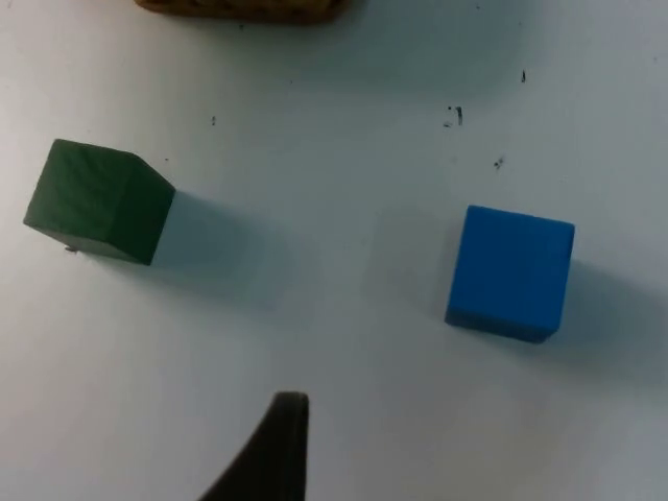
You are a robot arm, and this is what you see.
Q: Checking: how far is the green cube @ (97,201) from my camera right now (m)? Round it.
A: 0.33 m.
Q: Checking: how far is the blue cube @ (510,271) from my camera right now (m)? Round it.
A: 0.29 m.
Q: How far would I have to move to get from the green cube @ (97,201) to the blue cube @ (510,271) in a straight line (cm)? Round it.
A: 21 cm.
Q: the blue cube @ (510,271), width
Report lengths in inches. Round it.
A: 2 in.
